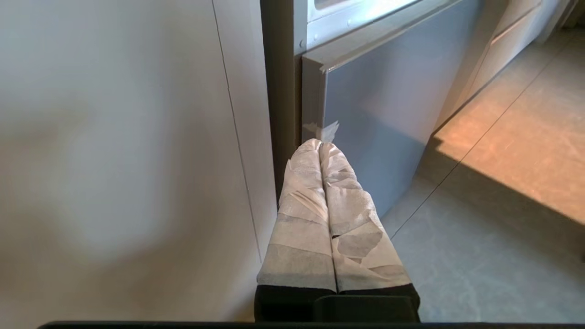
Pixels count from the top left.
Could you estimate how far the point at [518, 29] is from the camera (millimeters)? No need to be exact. 1540 millimetres
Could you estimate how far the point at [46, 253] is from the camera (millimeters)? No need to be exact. 334 millimetres
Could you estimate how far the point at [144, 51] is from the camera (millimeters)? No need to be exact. 294 millimetres
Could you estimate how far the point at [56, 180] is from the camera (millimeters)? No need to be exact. 301 millimetres
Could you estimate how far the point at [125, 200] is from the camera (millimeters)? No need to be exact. 373 millimetres
